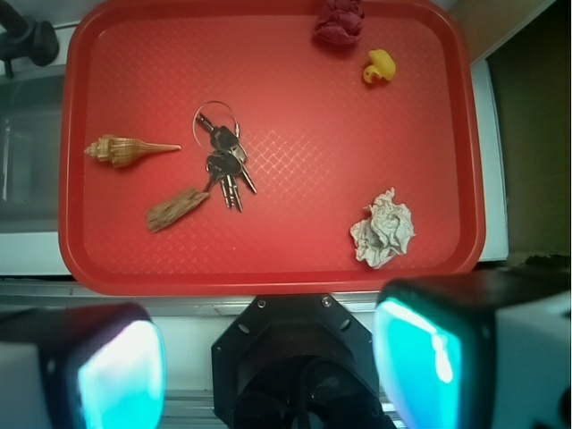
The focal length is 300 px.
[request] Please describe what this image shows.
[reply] The image shows a red tray viewed from above, holding a bunch of keys and several other small items, with parts of a robotic gripper visible at the bottom edge.
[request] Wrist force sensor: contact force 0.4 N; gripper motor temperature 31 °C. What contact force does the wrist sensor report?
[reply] The wrist sensor reports a contact force of 0.4 N.
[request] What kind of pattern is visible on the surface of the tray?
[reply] A fine crosshatched, diamond-like texture
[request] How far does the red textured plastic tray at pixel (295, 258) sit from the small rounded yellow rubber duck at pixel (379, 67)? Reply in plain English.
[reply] Straight line: 20.2 cm.
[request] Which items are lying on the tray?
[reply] Keys on a ring, a seashell, a piece of wood, crumpled paper, a small yellow object and a dark red bundle
